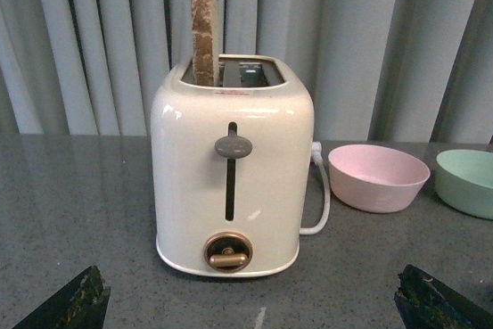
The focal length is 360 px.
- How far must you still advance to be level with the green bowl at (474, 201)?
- 10.3in
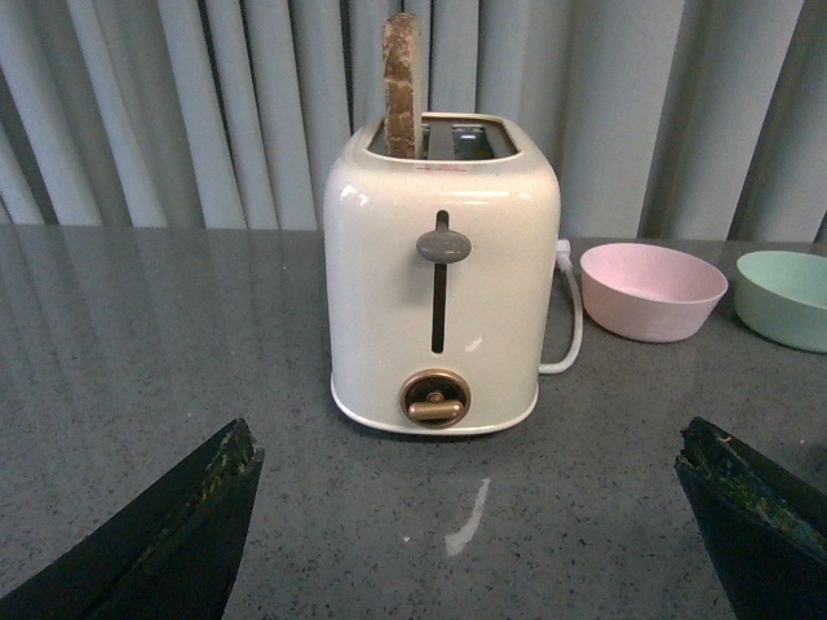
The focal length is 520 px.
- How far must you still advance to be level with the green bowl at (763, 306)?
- 11.0in
